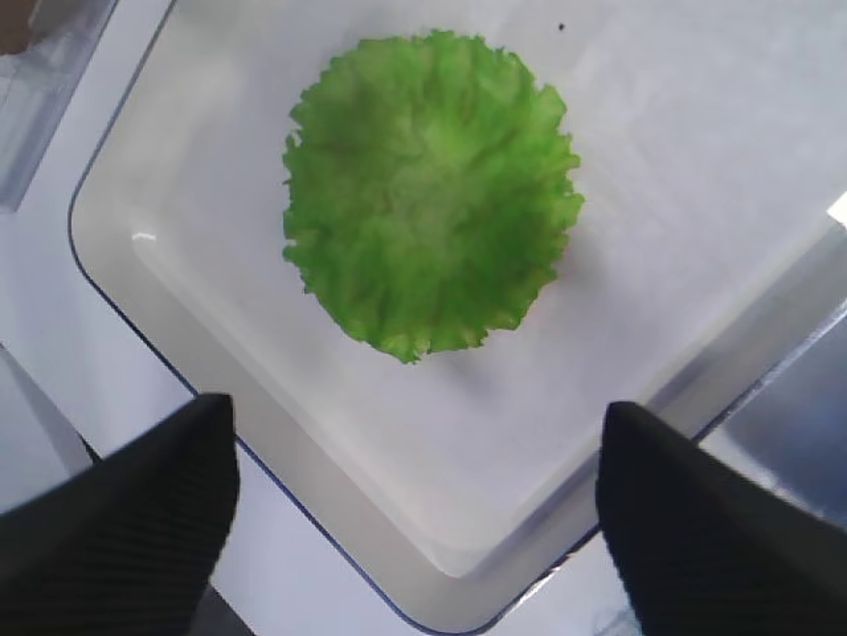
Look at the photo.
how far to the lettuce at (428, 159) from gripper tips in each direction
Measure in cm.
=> The gripper-frame move from the fingertips to the lettuce at (428, 159) is 0.2 cm right, 3.0 cm up and 12.7 cm forward.
